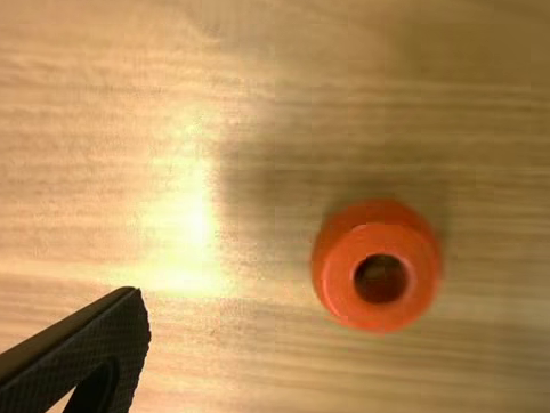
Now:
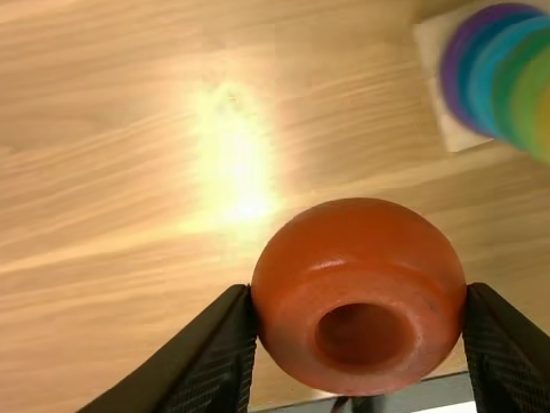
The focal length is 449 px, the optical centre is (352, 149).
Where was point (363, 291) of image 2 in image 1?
moved
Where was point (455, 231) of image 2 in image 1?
out of view
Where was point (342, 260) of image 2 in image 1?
moved
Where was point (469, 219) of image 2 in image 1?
out of view
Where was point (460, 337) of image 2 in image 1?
on the gripper
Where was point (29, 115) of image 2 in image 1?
out of view
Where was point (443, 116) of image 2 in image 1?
out of view
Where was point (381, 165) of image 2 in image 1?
out of view
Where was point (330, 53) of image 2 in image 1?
out of view
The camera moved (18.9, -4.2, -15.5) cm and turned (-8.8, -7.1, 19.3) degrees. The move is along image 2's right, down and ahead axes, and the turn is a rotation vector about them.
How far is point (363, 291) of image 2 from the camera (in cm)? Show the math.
In image 1: it moved, so can't triangulate
Depth by eye ≈ 8.4 cm
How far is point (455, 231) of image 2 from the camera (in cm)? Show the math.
In image 1: out of view, so can't triangulate
Depth by eye ≈ 32.5 cm
